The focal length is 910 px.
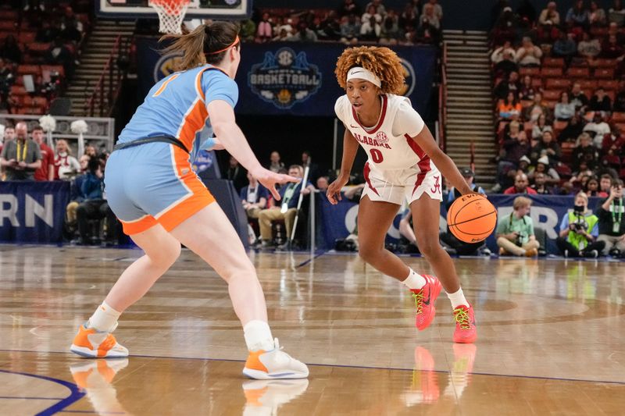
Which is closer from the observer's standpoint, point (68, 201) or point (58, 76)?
point (68, 201)

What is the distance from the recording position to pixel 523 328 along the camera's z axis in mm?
6566

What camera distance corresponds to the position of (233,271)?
177 inches

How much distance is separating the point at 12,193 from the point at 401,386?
45.1 feet

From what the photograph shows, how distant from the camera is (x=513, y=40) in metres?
24.8

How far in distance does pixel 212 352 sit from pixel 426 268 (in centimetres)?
742

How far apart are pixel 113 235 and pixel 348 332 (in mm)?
11290

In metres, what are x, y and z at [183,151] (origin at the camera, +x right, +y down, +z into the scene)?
(-0.65, -0.29, 4.62)

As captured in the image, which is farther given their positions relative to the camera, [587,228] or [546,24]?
[546,24]

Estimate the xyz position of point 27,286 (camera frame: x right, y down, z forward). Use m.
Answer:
(-2.75, 0.76, 8.77)

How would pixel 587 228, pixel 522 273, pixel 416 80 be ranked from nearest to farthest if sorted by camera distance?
1. pixel 522 273
2. pixel 587 228
3. pixel 416 80

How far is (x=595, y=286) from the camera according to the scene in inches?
404

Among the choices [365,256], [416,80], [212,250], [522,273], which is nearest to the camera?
[212,250]

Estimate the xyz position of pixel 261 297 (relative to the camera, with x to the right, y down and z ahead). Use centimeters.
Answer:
(-26, 45, 453)

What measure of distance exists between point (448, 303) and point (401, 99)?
9.33 feet

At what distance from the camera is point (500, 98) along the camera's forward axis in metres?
22.6

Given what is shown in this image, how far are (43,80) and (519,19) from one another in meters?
12.9

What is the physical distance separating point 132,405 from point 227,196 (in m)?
10.8

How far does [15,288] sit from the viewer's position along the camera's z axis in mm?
8641

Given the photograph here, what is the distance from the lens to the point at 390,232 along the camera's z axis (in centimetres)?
1638

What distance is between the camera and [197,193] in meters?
4.50

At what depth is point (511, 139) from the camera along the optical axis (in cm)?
2002

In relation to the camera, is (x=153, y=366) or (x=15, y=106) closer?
(x=153, y=366)
